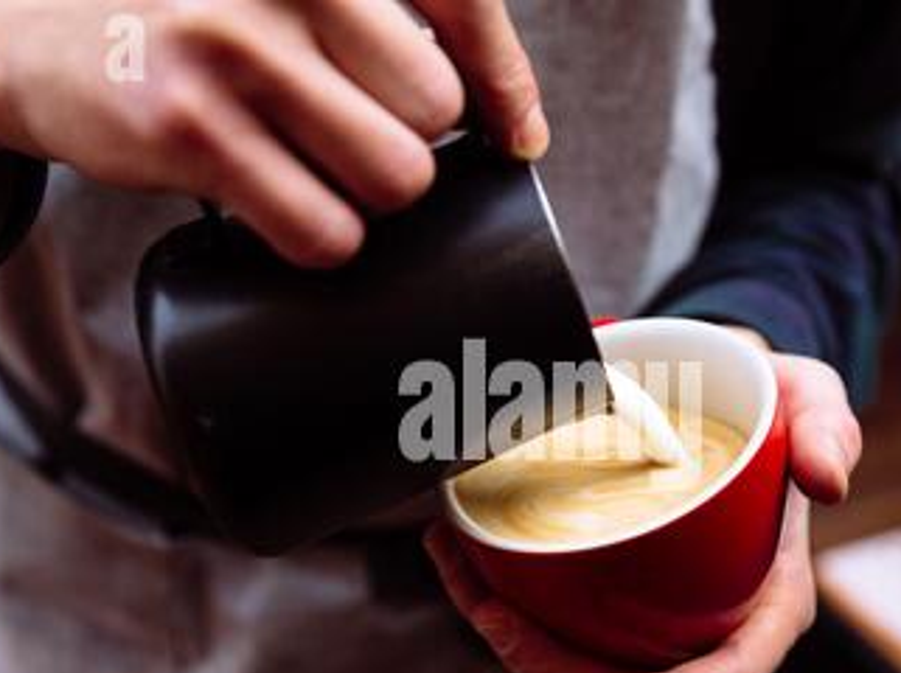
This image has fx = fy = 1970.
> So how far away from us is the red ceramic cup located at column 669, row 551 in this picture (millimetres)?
It's about 512 millimetres away.
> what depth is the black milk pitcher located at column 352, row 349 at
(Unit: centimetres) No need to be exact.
The depth is 46 centimetres.
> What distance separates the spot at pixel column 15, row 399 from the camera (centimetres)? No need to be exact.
It's roughly 72 centimetres from the lens.
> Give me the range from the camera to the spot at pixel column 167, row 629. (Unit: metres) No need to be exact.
It's roughly 0.71 metres from the lens.
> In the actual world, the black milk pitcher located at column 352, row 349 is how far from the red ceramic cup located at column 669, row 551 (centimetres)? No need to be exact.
Straight line: 10 centimetres.
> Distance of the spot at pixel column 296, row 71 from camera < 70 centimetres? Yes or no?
Yes.
